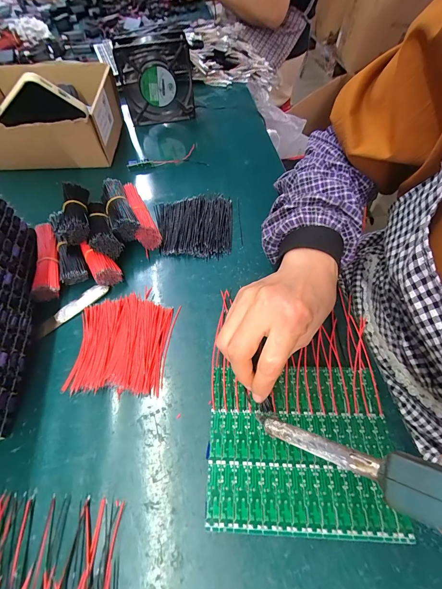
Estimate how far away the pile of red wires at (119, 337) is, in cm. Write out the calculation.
Endpoints: (62, 385), (162, 385)
Physical size: about 10.7 cm
Size in pixels = 162 - 62 = 100 px
Focal length: about 280 px
Distance = focal length * physical size / size in pixels = 280 * 10.7 / 100 = 30.0 cm
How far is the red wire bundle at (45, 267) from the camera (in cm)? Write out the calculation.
Endpoints: (46, 222), (46, 301)
Physical size: about 9.8 cm
Size in pixels = 301 - 222 = 79 px
Distance = focal length * physical size / size in pixels = 280 * 9.8 / 79 = 34.7 cm
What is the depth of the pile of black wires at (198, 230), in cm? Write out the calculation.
Endpoints: (157, 225), (232, 225)
Physical size: about 10.5 cm
Size in pixels = 232 - 157 = 75 px
Distance = focal length * physical size / size in pixels = 280 * 10.5 / 75 = 39.2 cm
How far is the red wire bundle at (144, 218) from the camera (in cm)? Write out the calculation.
Endpoints: (123, 185), (157, 248)
Physical size: about 9.9 cm
Size in pixels = sqrt((157 - 123)^2 + (248 - 185)^2) = 72 px
Distance = focal length * physical size / size in pixels = 280 * 9.9 / 72 = 38.5 cm
